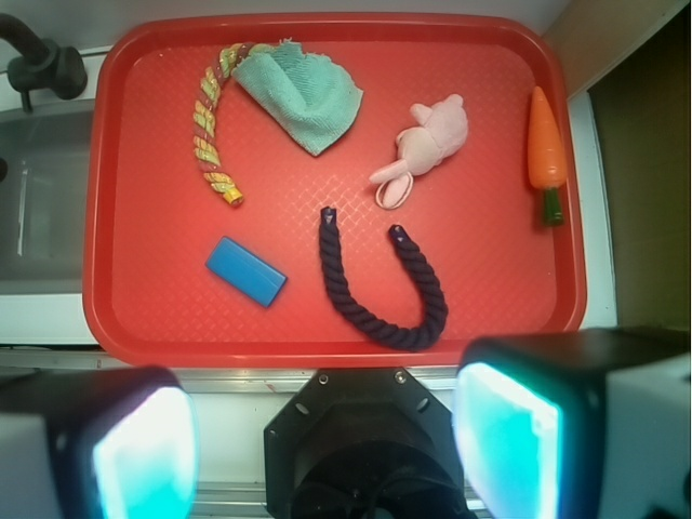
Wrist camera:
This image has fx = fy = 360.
How far is the red tray seen at column 118, row 304 located from point column 150, row 155 in metres?
=> I'd say 0.128 m.
How far is point column 200, row 245 from the blue block seen at column 247, row 269 in metres?
=> Just about 0.050 m.
I'd like the distance from the camera to point column 614, row 111. Answer in metres.
=> 0.282 m.
What's the depth to the blue block seen at column 247, row 269 in metres?
=> I'd say 0.274 m.
For the log: distance between point column 687, row 306 and point column 455, row 186 in metres?
=> Around 0.193 m, point to point.
Tell me how far into the scene the red tray seen at column 118, row 304 sits, measured from the camera. Answer in metres.
=> The red tray seen at column 118, row 304 sits about 0.287 m away.
